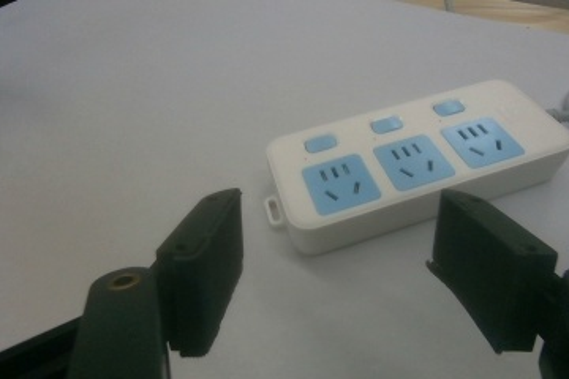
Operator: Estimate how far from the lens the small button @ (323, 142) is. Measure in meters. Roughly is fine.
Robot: About 0.20 meters.
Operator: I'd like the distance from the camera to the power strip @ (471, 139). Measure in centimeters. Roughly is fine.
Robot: About 19 centimeters.
